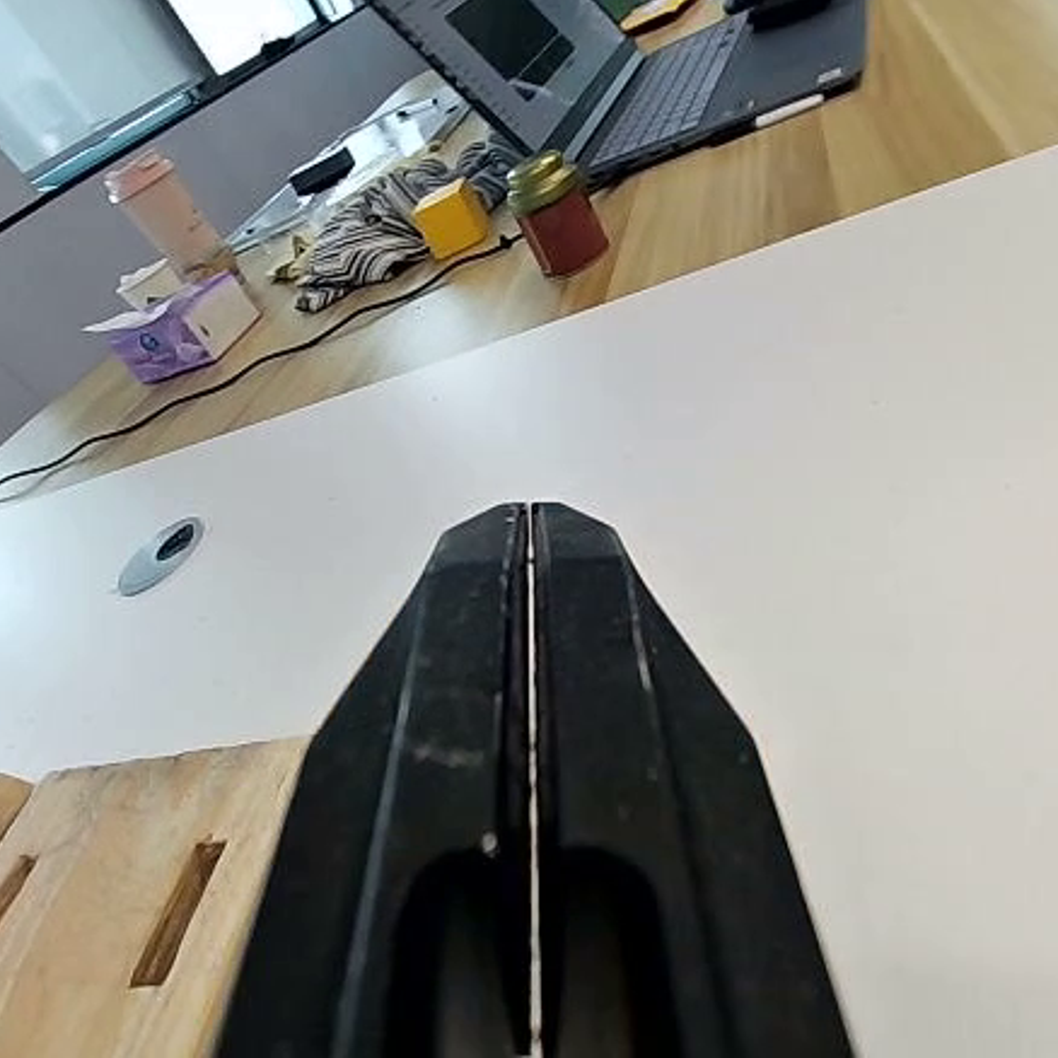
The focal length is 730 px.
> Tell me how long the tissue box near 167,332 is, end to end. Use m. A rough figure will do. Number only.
0.16
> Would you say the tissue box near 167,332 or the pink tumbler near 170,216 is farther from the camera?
pink tumbler
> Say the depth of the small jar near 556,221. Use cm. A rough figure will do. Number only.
50
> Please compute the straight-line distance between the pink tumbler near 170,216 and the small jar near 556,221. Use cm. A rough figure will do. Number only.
73
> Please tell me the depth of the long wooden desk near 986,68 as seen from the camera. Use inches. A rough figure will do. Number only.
18
